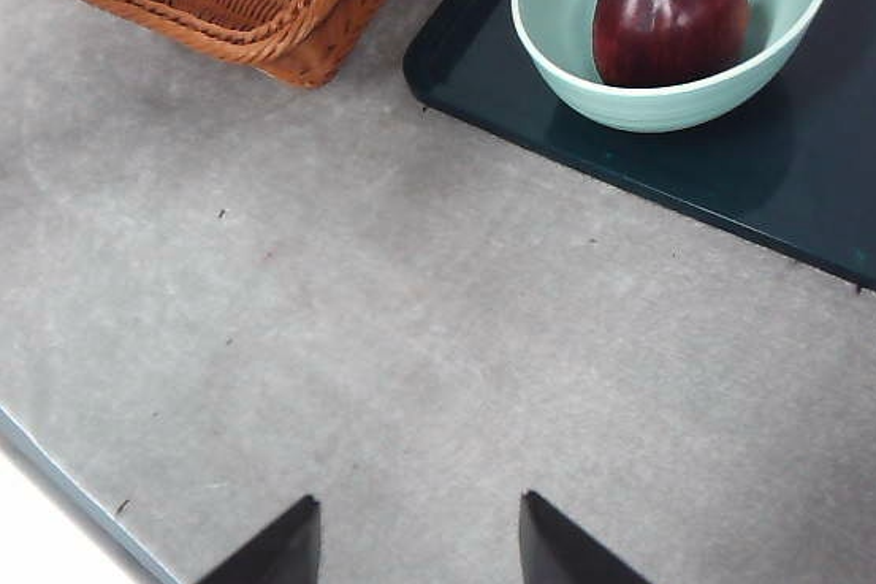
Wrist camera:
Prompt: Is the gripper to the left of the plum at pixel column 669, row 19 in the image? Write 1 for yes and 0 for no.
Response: 1

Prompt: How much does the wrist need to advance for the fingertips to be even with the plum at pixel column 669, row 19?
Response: 198mm from the fingertips.

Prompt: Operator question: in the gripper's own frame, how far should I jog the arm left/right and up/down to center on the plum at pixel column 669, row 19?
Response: It's 96mm to the right and 89mm up.

